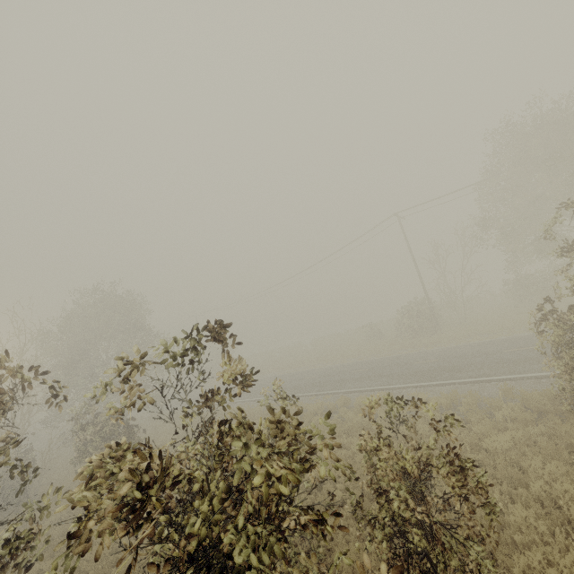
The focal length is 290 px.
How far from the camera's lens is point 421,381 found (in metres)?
15.6

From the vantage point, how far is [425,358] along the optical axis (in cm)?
1941

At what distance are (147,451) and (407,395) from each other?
1454cm

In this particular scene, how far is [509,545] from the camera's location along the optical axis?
5727mm

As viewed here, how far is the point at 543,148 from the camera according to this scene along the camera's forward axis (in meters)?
18.9

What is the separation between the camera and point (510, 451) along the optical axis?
26.6 feet

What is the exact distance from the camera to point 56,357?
24.5m

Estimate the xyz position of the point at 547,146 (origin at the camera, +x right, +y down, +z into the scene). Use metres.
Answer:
(17.43, -9.39, 19.20)

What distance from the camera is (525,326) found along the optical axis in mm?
19094

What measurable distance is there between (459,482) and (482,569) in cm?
111

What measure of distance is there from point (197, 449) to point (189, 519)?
617 millimetres

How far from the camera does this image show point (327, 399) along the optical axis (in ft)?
60.5

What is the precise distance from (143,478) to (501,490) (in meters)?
8.86

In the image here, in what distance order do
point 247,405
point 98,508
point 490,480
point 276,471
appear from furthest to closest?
point 247,405, point 490,480, point 98,508, point 276,471

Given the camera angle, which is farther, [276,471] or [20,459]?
[20,459]

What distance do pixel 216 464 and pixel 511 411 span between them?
37.8 ft

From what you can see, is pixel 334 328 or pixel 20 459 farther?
pixel 334 328

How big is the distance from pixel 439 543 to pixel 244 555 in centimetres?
337

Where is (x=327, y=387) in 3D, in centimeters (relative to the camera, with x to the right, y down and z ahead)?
(292, 716, 2055)

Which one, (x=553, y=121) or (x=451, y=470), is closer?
(x=451, y=470)

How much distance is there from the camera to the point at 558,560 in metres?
4.89

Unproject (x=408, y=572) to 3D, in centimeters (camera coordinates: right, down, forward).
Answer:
(152, 357, 359)

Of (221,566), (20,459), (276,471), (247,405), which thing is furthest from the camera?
(247,405)
